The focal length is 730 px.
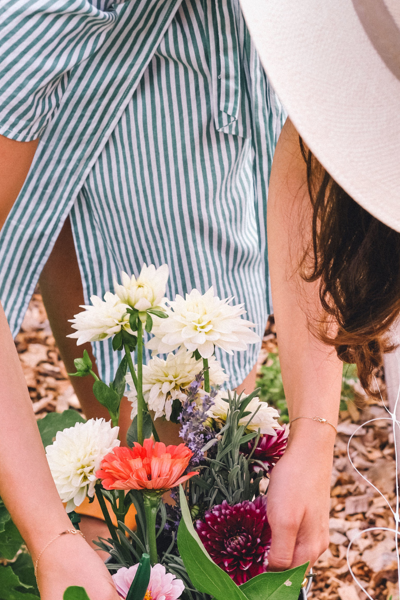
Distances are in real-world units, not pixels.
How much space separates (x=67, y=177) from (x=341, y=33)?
575mm

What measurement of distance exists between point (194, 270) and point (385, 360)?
916mm

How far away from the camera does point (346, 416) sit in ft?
6.98

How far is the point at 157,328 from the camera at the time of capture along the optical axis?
77cm

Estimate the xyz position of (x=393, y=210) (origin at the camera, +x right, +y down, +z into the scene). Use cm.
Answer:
(17, -8, 65)

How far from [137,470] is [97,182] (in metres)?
0.61

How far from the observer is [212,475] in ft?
2.59

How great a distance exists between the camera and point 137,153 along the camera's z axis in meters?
1.13

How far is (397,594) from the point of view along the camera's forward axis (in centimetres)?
165

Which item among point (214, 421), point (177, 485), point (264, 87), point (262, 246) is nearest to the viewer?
point (177, 485)

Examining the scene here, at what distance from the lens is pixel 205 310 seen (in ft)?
2.48

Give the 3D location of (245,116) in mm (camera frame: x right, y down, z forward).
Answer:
(74, -296, 1183)

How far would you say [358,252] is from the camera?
2.73ft

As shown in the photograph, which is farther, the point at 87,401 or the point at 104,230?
the point at 87,401

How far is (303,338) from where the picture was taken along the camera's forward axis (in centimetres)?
104

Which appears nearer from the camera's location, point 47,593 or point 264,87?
point 47,593

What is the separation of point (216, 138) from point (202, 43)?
17 cm

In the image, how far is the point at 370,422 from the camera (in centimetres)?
210

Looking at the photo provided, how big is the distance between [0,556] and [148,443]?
2.92 feet

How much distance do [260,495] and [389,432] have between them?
4.30 ft

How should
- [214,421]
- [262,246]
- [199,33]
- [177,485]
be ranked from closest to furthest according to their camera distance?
[177,485], [214,421], [199,33], [262,246]

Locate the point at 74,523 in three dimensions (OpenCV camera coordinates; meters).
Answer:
(-0.14, 0.26, 0.84)
